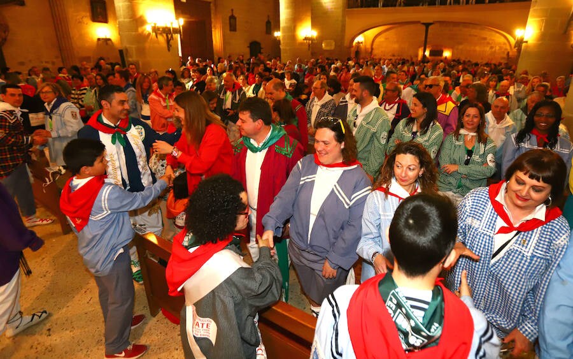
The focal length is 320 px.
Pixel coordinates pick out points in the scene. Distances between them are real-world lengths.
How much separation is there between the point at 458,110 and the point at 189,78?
8.13 metres

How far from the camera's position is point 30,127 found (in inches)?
210

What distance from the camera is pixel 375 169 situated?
12.5ft

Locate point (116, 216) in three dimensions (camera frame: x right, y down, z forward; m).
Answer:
(-1.26, 0.27, 2.39)

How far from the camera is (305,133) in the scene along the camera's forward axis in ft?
15.8

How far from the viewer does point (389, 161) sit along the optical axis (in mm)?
2170

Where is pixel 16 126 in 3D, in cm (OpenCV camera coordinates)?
(-315, -62, 375)

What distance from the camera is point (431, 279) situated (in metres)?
1.09

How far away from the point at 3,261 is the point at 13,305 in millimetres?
375

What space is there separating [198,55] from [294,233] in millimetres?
19370

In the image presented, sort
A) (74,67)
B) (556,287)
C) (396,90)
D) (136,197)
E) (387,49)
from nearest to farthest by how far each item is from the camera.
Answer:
1. (556,287)
2. (136,197)
3. (396,90)
4. (74,67)
5. (387,49)

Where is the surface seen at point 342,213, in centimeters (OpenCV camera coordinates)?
(40, 24, 228)

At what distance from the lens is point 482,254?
6.16 ft

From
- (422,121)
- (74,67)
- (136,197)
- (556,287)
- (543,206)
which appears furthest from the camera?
(74,67)

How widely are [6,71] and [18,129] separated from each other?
841 centimetres

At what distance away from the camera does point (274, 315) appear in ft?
6.30

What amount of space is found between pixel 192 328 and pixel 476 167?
2782mm

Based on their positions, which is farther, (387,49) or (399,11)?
(387,49)

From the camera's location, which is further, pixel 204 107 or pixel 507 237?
pixel 204 107

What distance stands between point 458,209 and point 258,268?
1331 mm

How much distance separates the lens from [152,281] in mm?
2967

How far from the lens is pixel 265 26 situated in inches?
890
